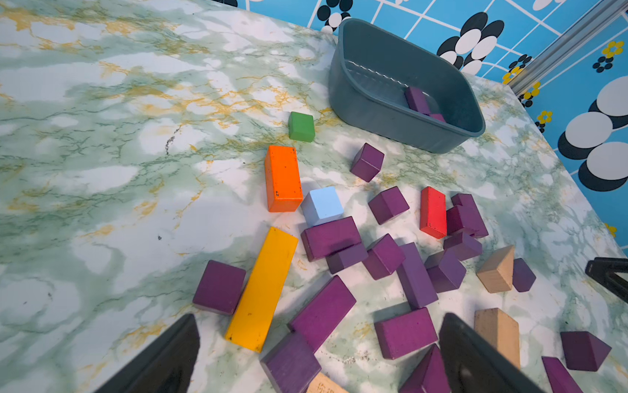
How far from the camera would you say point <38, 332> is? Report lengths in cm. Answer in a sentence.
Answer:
Its depth is about 16.3 cm.
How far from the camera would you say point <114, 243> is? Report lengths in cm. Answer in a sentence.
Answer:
Its depth is about 19.7 cm.
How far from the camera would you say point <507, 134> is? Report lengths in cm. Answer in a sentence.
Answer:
Its depth is about 53.4 cm.
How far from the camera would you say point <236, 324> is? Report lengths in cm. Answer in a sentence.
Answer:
Its depth is about 19.2 cm.
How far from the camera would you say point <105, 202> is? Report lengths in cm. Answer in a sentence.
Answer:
Its depth is about 20.6 cm.
